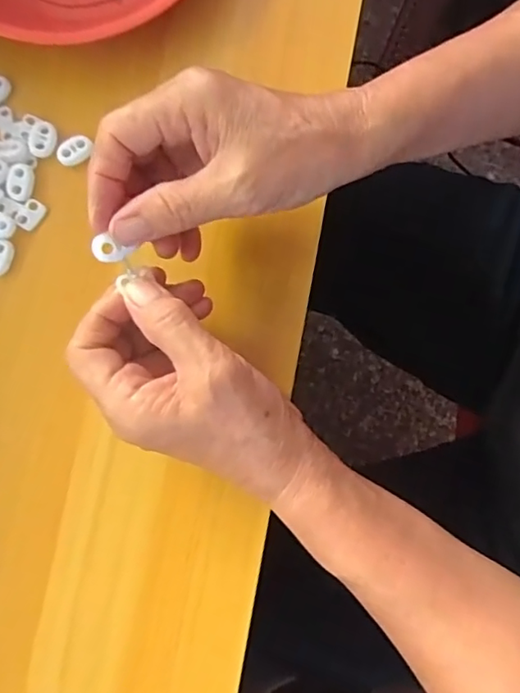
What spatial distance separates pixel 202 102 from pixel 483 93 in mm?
144

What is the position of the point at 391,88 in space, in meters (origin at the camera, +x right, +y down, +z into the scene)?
(0.062, -0.121, 0.252)

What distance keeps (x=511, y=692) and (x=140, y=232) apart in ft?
0.88

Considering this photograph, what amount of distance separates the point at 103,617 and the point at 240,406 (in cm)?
14.9

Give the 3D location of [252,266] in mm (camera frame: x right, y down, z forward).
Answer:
(-4, -48, 329)

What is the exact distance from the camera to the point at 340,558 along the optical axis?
264 mm

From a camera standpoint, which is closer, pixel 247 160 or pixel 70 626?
pixel 247 160

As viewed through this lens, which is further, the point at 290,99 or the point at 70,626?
the point at 70,626

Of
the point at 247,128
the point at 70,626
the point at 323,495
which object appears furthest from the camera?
the point at 70,626

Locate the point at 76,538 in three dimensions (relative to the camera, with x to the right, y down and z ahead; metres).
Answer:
(-0.101, 0.106, 0.316)

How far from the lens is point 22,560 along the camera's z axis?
0.31m

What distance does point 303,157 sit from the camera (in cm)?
24.7

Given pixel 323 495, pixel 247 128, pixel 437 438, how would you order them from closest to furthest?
pixel 247 128 → pixel 323 495 → pixel 437 438

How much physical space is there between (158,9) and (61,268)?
0.17 m

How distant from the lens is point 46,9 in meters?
0.36

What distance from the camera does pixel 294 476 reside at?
0.27 metres

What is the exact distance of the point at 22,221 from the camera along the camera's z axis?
0.34m

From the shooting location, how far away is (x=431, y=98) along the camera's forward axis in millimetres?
255

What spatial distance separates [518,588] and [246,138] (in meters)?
0.26

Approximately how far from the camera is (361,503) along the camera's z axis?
10.81 inches

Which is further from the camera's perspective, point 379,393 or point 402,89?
point 379,393

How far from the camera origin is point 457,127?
28.4cm

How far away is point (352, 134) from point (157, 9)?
0.562 feet
